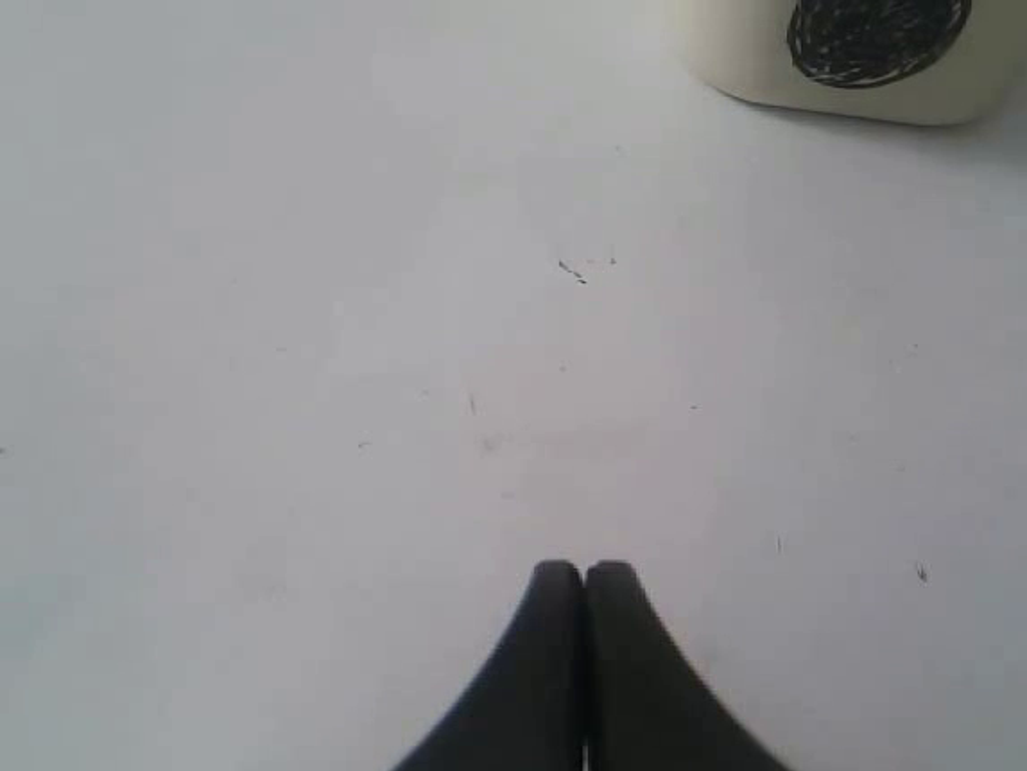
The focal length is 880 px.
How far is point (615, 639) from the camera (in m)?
0.09
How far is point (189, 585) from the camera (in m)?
0.23
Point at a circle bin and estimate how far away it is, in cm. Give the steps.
Position in the image: (863, 54)
Edge pixels: (687, 62), (1020, 62)
Apparent size = 1020 - 687 = 333 px
Actual size ≈ 13.8 cm
Depth = focal length × actual size / apparent size = 880 × 13.8 / 333 = 36.5 cm
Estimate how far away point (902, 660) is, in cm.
24.0
